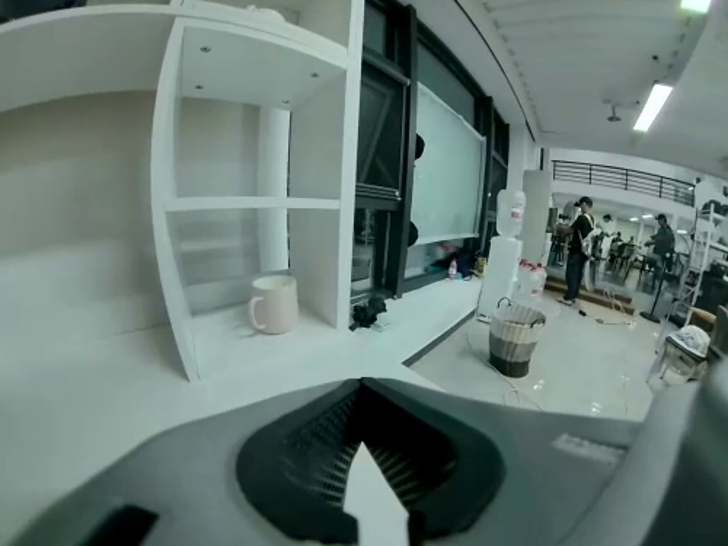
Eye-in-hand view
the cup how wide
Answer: Approximately 0.087 meters.
